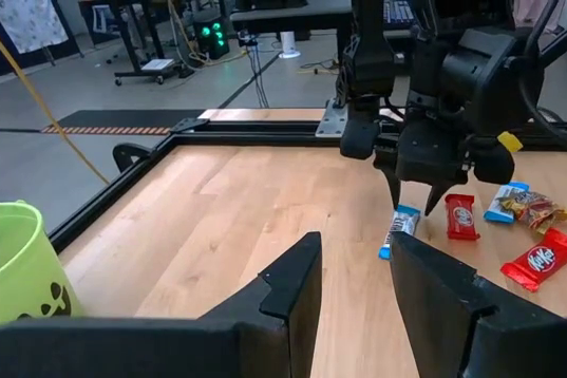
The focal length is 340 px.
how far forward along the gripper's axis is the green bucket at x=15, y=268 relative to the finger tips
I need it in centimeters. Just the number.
13.1
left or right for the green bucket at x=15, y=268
left
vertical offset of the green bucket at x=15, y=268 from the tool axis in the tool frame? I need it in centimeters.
down by 9.0
